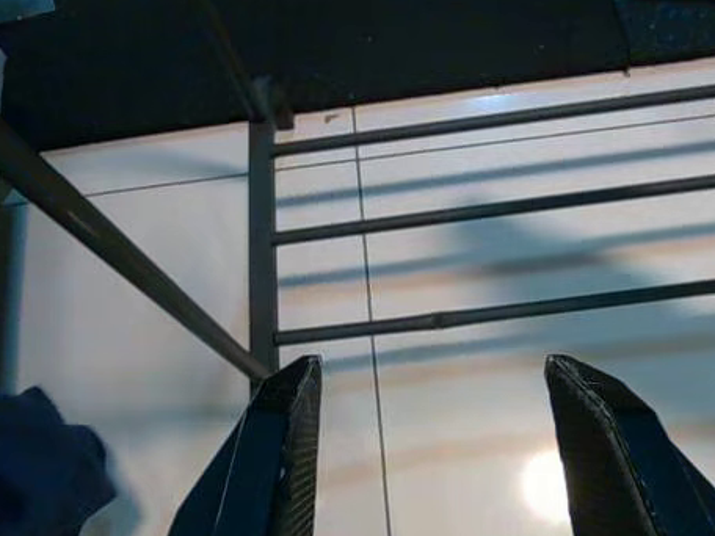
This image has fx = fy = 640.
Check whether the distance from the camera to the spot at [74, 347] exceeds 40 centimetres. Yes
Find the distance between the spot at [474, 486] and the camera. 68.1 centimetres
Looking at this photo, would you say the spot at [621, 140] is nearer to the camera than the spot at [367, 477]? No
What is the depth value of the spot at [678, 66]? 84.9 centimetres
